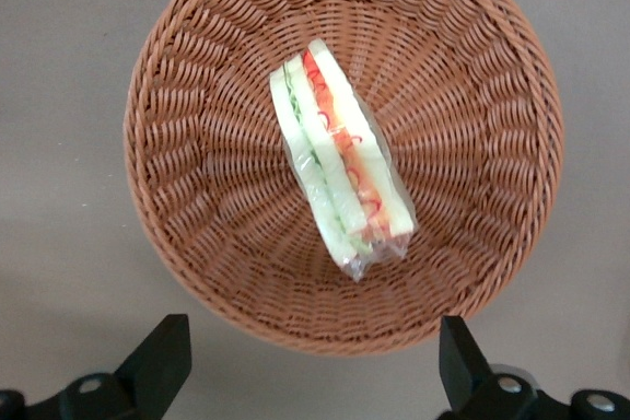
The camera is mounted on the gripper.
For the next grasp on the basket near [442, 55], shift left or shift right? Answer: right
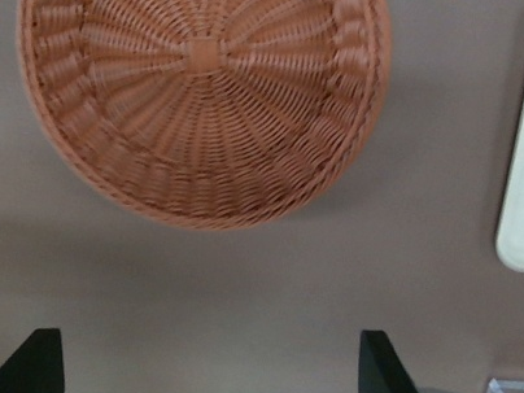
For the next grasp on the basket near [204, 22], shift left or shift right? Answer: left
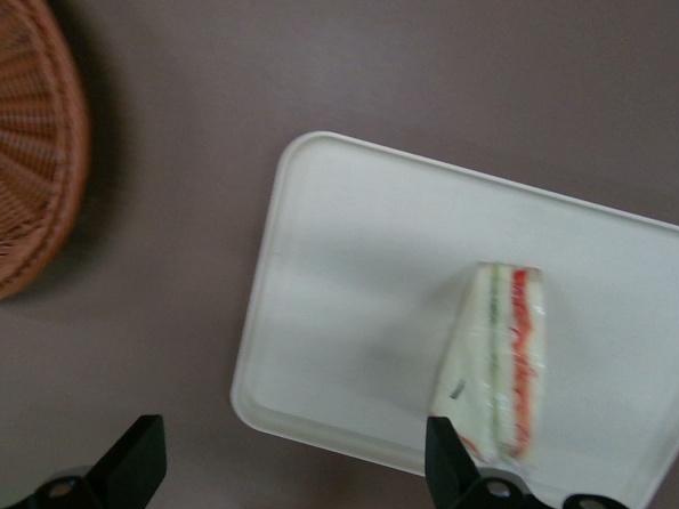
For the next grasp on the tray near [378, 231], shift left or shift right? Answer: right
